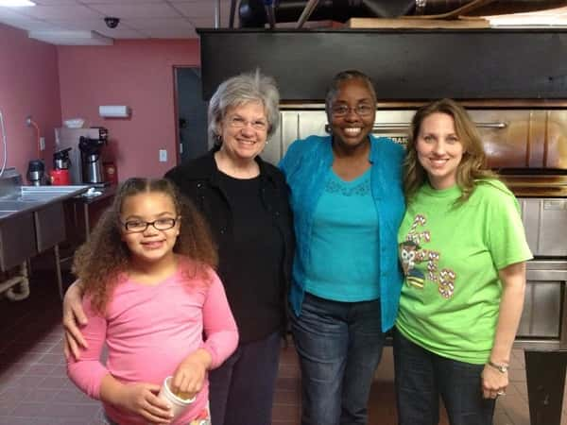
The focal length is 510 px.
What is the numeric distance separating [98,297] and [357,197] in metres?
0.72

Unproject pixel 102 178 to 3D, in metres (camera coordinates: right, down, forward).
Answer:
(-1.78, -0.33, 4.99)

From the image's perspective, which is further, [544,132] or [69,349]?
[544,132]

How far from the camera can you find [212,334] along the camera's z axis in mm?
1221

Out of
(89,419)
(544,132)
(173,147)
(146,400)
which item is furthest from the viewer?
(173,147)

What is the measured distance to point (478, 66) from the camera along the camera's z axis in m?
1.85

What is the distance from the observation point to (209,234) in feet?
4.19

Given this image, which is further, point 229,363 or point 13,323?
point 13,323

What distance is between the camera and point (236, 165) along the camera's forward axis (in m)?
1.40

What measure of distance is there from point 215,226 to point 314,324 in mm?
429

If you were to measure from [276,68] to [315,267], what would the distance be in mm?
804

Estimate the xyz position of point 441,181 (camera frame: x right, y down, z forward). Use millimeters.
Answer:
(421, -82, 1354)

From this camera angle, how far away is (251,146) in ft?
4.40

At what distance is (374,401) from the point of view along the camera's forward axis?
8.23ft

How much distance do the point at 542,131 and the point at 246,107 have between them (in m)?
1.19

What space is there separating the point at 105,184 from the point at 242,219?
390 centimetres

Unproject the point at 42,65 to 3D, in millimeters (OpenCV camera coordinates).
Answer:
(-2307, -1404, 4859)

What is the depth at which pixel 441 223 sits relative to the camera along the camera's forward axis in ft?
4.34

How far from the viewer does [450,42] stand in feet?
6.05

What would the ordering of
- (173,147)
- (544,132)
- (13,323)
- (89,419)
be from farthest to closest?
(173,147), (13,323), (89,419), (544,132)

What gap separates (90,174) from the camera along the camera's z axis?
16.0ft

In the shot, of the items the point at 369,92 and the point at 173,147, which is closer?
the point at 369,92

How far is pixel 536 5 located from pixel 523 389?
1837 mm
